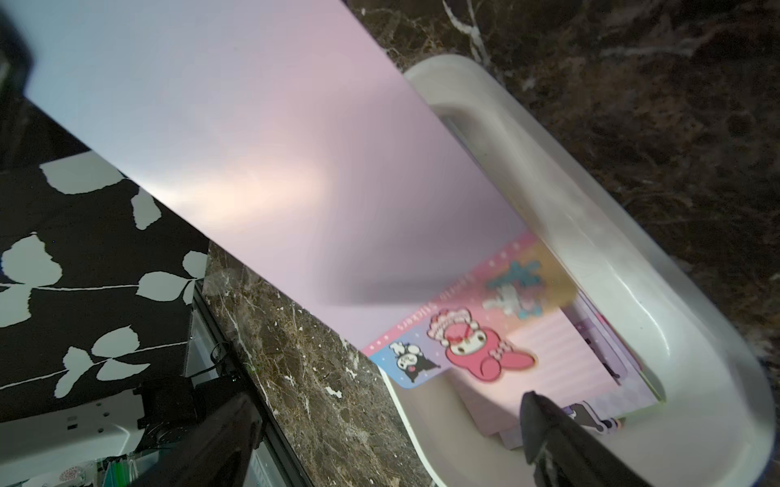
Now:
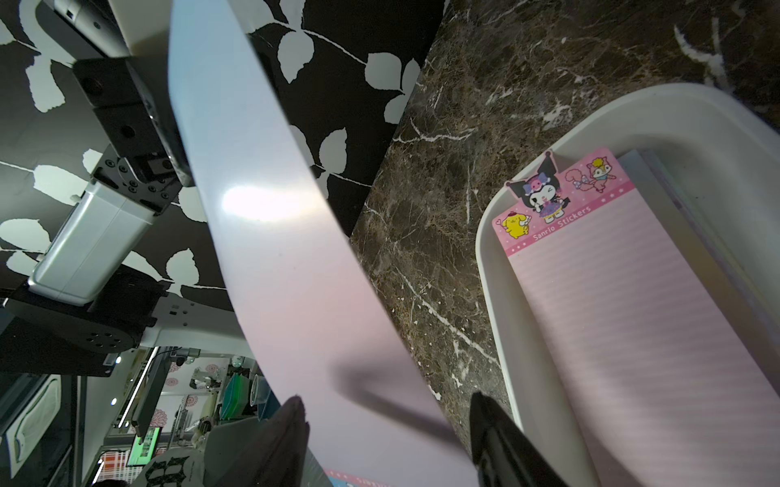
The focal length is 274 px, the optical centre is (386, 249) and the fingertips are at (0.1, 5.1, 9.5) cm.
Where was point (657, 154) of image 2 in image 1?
[452, 120]
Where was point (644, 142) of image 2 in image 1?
[442, 110]
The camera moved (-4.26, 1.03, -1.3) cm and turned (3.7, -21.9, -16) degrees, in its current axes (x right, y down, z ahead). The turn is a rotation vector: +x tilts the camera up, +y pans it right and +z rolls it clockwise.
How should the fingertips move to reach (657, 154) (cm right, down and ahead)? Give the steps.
Match in image 1: (452, 120)
Lens distortion: small, but non-square pixels can throw off triangulation
Depth: about 20.2 cm
Right of the camera: about 20.1 cm
Down from the camera: about -6.7 cm
From the fingertips = (right, down, depth) - fingertips = (20.1, -6.7, 20.2) - (0.1, 5.1, 9.5) = (20.0, -11.8, 10.7) cm
Between the fingers? no
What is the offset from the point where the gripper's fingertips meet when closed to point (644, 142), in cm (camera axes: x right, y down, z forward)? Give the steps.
Match in image 1: (442, 110)
Lens distortion: small, but non-square pixels can throw off triangulation
Depth: about 19.8 cm
Right of the camera: about 18.8 cm
Down from the camera: about -7.3 cm
From the fingertips = (right, down, depth) - fingertips = (18.8, -7.3, 19.8) - (0.1, 5.1, 9.5) = (18.7, -12.4, 10.3) cm
Between the fingers? no
